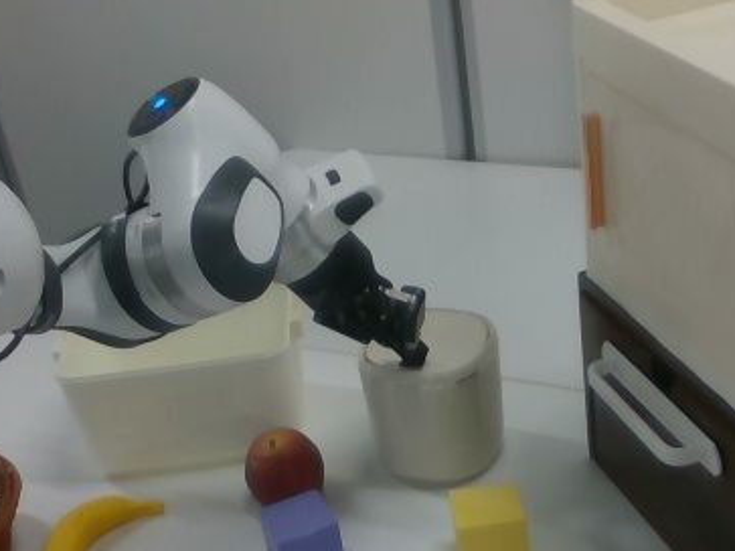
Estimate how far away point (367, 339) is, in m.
1.155
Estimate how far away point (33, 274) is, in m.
0.739
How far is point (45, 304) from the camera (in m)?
0.893
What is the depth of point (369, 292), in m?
1.074
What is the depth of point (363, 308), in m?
1.091
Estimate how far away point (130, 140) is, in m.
0.930
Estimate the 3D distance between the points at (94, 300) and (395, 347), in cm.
31.4
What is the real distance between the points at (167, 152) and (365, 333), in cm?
28.4
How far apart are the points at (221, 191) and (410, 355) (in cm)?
30.5
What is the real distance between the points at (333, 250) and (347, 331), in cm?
12.4
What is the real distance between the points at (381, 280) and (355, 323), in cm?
5.9
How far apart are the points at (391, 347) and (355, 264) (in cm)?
12.3
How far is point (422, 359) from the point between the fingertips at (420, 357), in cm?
1.4
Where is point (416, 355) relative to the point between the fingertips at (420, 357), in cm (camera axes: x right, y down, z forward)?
-0.4, -0.1, -1.9
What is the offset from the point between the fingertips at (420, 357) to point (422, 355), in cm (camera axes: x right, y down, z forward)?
0.2, -0.1, -2.1
